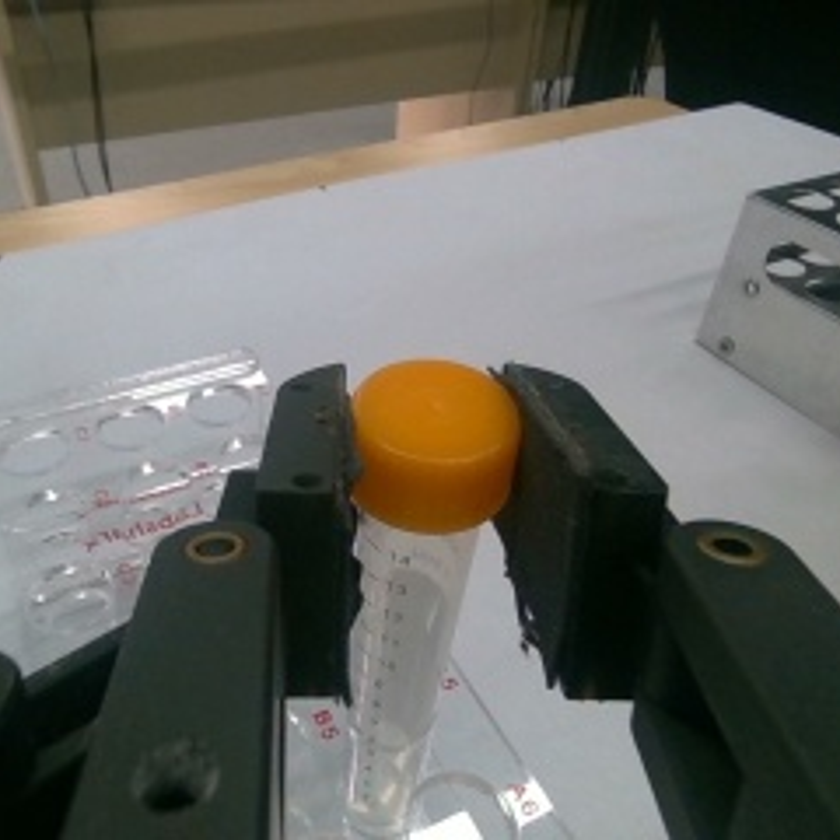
The scene depth at the orange cap at (435,421) is 3.7 inches.
Width-wise, the orange cap at (435,421) comes in at 0.8 inches.
